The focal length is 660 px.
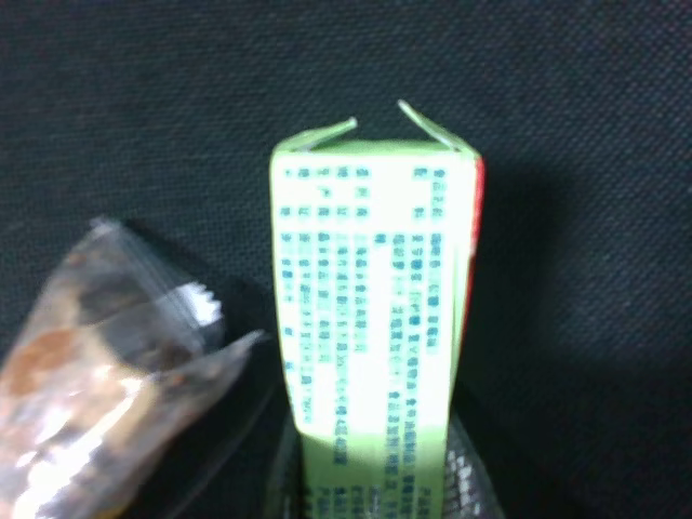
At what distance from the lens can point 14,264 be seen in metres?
0.159

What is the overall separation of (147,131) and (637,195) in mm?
117

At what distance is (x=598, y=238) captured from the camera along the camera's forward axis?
0.517 feet

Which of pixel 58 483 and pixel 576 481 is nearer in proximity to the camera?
pixel 58 483

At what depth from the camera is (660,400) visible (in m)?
0.159

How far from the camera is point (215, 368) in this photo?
14.0cm

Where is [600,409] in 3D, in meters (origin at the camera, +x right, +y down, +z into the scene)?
(0.060, 0.036, 0.159)

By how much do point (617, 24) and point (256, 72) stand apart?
85 millimetres

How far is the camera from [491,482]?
8.1 centimetres

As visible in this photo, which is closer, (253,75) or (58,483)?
(58,483)

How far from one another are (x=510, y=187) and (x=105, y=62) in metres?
0.100

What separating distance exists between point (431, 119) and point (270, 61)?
0.133 feet

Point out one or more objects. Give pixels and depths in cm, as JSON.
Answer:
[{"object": "box", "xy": [368, 281], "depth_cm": 8.9}]

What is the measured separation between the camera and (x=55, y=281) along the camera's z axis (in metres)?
0.139

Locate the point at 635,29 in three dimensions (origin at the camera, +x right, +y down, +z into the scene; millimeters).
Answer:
(67, -54, 155)

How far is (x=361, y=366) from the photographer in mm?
92

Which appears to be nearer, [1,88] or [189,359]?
[189,359]

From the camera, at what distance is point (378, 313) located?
0.294ft
